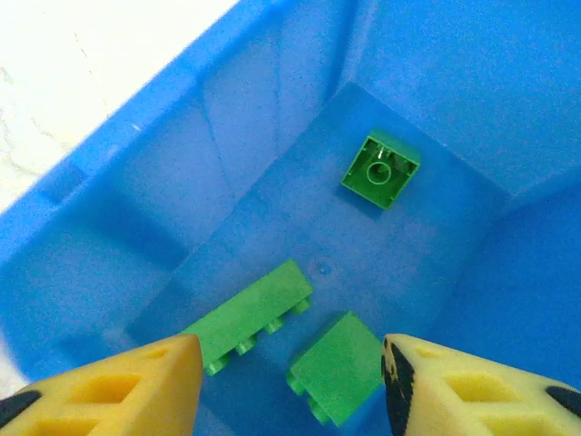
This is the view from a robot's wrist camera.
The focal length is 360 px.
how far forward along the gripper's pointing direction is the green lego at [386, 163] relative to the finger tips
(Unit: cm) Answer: About 12.1 cm.
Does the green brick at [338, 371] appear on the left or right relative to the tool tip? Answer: Right.
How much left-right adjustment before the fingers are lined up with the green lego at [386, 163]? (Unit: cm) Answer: Right by 5.3 cm.
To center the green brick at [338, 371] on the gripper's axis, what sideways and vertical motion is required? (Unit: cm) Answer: Right by 2.1 cm, down by 5.6 cm.
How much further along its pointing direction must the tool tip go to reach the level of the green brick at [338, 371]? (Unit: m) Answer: About 0.043 m.
